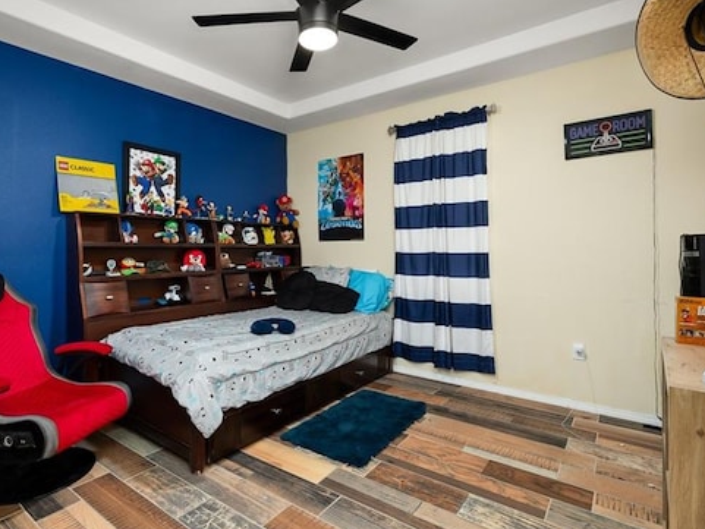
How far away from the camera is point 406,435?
2.45 m

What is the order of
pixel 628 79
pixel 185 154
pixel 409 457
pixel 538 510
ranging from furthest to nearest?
1. pixel 185 154
2. pixel 628 79
3. pixel 409 457
4. pixel 538 510

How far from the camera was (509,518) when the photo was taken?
68.6 inches

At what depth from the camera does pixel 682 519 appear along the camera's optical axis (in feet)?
3.65

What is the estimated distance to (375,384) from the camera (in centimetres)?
338

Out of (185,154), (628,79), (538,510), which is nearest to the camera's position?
(538,510)

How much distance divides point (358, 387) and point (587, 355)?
1.71 metres

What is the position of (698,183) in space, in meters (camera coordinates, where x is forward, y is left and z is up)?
(2.53, -2.14, 0.51)

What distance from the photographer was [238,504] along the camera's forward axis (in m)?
1.77

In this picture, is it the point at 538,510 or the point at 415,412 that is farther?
the point at 415,412

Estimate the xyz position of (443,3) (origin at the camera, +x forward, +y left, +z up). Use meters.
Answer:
(2.39, -0.56, 1.64)

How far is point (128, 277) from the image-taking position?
108 inches

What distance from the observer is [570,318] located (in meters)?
2.97

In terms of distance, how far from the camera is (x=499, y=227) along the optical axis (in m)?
3.21

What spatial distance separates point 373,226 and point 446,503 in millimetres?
2526

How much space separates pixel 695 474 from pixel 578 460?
1276 mm

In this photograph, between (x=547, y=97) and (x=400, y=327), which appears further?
(x=400, y=327)

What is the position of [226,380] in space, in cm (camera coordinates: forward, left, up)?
(205, 68, -62)

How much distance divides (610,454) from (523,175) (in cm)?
194

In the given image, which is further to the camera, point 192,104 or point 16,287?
point 192,104

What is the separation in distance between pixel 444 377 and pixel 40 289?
3.21 m

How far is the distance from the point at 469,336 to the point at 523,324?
422 millimetres

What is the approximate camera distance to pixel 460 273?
332 cm
